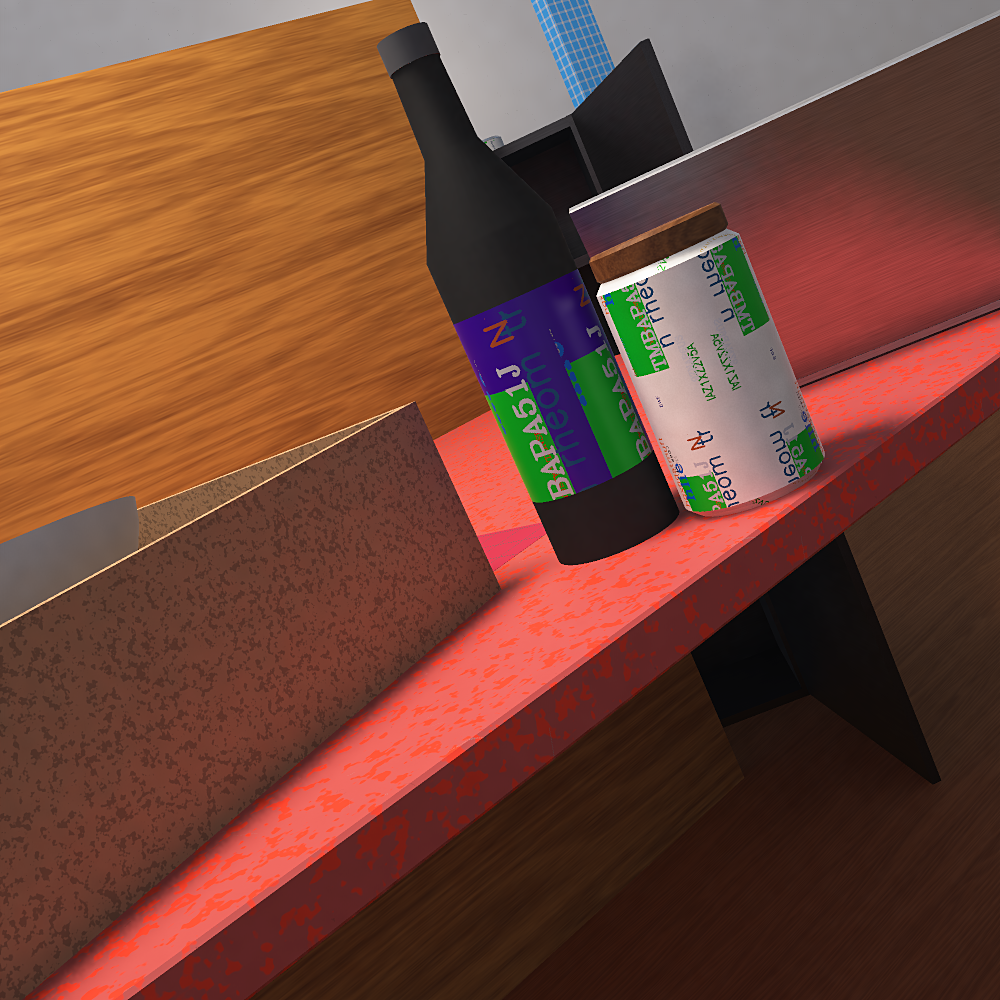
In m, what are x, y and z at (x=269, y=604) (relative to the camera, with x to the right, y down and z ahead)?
(-0.107, 0.049, 0.523)

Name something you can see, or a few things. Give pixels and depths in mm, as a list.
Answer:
- laptop [852, 203]: 754 mm

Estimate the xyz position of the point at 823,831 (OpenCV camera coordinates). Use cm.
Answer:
(46.3, 47.4, 160.5)

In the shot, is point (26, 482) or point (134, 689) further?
point (26, 482)

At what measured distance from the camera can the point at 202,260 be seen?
1409mm

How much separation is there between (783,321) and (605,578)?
31.3 cm

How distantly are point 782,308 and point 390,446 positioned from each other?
33.9 centimetres

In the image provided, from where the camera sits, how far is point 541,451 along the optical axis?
2.015 feet

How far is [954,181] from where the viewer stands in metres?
0.744

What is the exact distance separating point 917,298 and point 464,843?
1.029 metres

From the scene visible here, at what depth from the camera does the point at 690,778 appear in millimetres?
1778

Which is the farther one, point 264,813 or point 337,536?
point 337,536

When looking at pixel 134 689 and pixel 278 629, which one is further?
pixel 278 629

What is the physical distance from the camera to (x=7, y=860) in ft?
1.335

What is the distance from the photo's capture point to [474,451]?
4.184 ft

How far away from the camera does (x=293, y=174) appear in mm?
1488

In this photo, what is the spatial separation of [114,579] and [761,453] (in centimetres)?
32.0

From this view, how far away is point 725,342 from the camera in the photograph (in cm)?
56.7
